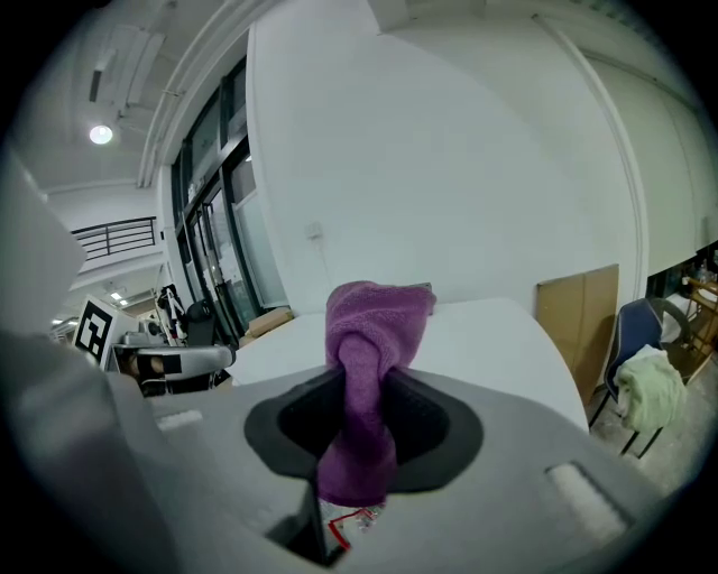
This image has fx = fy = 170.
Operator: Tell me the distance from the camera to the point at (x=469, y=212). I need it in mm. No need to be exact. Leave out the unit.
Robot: 650
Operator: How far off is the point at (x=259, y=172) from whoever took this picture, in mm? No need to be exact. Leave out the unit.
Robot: 974
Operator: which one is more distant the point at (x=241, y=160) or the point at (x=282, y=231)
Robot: point at (x=241, y=160)
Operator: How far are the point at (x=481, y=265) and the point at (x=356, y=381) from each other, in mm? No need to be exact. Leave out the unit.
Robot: 829
